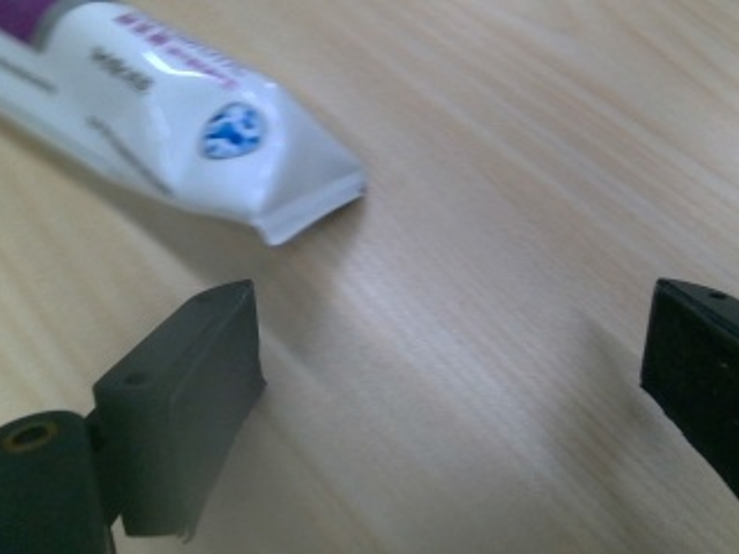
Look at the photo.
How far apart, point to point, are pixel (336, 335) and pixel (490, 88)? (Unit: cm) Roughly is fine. ~8 centimetres
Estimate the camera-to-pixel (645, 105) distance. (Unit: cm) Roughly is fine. ~13 centimetres
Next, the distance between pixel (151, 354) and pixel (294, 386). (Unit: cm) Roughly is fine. ~5 centimetres
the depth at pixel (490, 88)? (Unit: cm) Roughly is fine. ~14 centimetres
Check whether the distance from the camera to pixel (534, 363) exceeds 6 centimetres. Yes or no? yes
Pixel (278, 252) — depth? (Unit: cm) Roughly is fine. ~13 centimetres
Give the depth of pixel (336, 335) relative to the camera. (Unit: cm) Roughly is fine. ~12 centimetres
